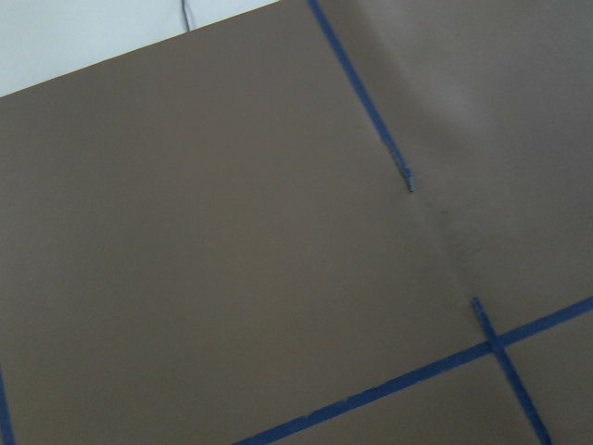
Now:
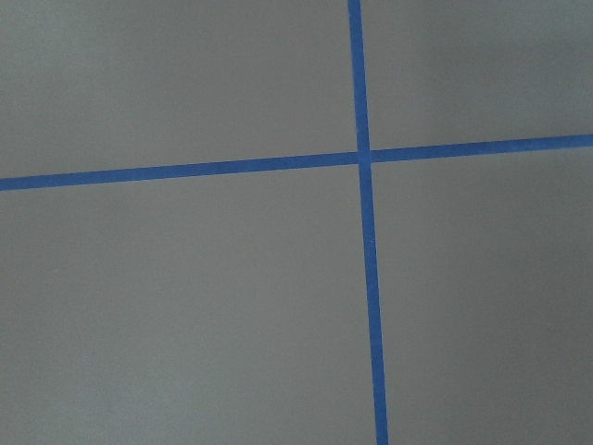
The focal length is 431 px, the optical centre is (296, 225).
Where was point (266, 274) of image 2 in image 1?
out of view
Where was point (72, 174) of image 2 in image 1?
out of view
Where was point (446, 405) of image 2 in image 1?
out of view
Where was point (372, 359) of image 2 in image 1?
out of view
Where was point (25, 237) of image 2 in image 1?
out of view
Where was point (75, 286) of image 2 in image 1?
out of view
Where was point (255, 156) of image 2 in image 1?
out of view
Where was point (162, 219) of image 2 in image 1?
out of view
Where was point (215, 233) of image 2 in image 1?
out of view
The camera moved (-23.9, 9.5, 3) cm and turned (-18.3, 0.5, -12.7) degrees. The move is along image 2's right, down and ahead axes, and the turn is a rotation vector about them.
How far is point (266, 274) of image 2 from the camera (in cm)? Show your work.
In image 1: out of view, so can't triangulate
Depth ~ 35.0 cm
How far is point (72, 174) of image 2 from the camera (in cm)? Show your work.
In image 1: out of view, so can't triangulate
Depth ~ 34.8 cm
